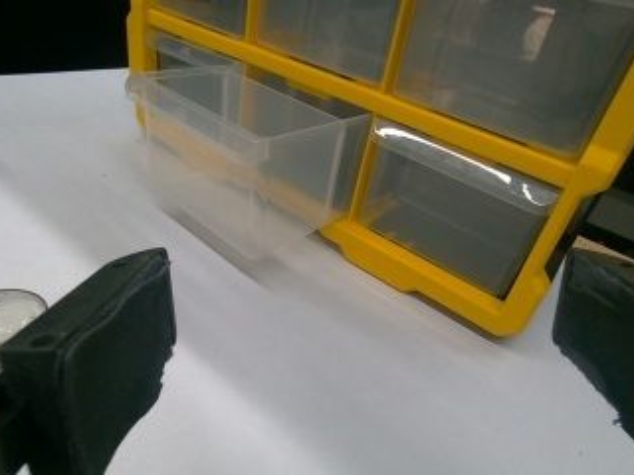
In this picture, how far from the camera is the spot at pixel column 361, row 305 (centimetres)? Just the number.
27.7

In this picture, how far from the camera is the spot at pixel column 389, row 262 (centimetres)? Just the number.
29.3

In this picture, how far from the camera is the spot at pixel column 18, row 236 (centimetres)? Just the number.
28.0

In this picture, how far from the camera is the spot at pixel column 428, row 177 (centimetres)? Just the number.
26.9

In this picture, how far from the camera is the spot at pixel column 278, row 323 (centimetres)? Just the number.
25.2

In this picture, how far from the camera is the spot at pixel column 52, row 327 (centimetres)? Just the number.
6.3

